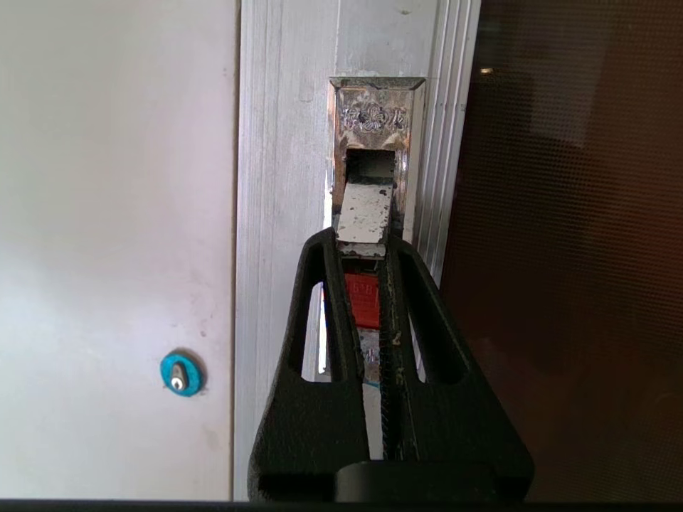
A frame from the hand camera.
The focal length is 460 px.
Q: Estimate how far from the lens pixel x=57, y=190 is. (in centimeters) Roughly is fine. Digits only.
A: 43
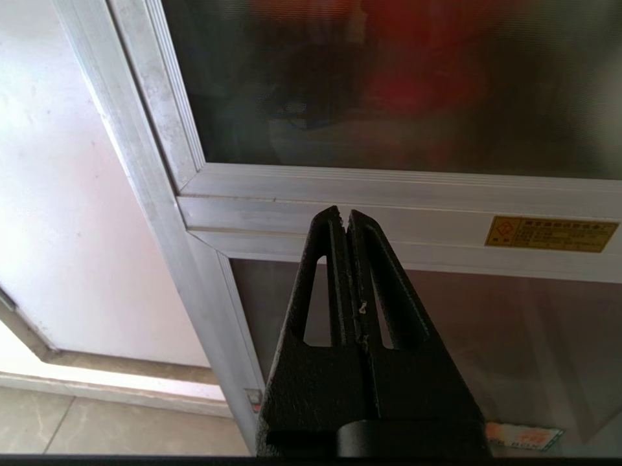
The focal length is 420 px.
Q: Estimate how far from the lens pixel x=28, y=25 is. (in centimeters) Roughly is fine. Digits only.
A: 50
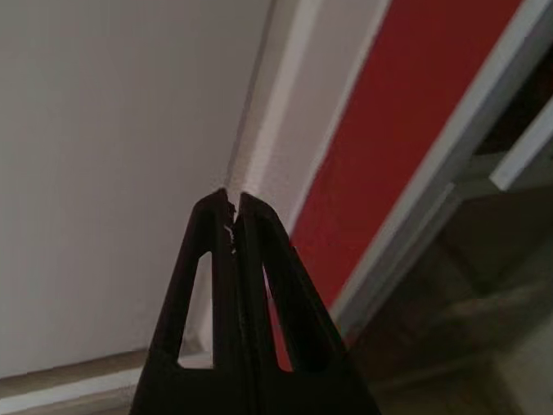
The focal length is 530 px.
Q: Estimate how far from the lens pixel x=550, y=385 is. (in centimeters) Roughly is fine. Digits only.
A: 142
